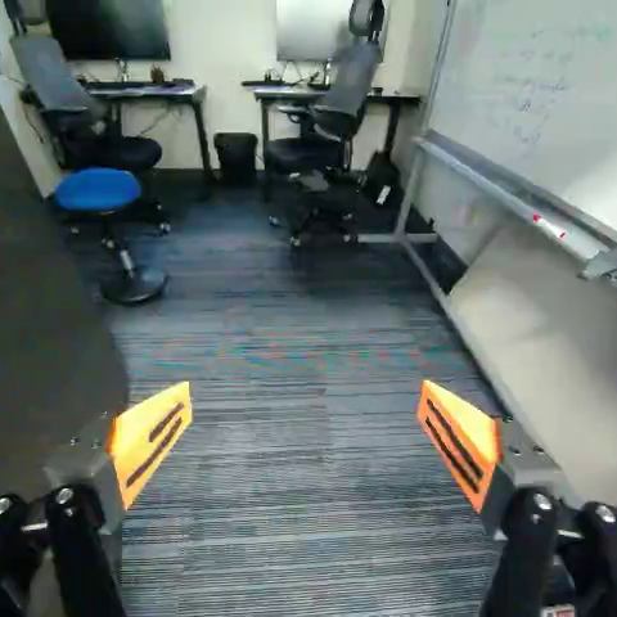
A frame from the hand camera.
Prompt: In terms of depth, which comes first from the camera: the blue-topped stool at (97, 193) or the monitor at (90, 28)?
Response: The blue-topped stool

